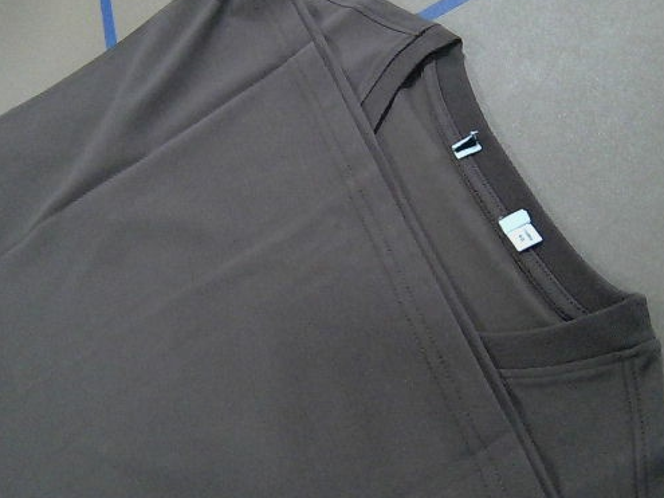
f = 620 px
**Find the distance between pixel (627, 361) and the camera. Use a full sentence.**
From where the picture was taken, pixel (627, 361) is about 248 mm away.

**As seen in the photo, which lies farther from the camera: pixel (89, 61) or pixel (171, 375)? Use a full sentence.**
Looking at pixel (89, 61) and pixel (171, 375), the one further back is pixel (89, 61).

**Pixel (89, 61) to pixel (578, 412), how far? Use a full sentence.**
Pixel (89, 61) and pixel (578, 412) are 420 mm apart.

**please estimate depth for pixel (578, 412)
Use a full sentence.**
Pixel (578, 412) sits 250 mm from the camera.

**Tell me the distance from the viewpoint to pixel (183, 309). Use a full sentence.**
The camera sees pixel (183, 309) at a depth of 353 mm.

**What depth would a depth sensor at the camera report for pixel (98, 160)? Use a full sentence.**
The estimated depth of pixel (98, 160) from the camera is 431 mm.

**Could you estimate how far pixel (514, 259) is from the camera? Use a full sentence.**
In this image, the depth of pixel (514, 259) is roughly 284 mm.

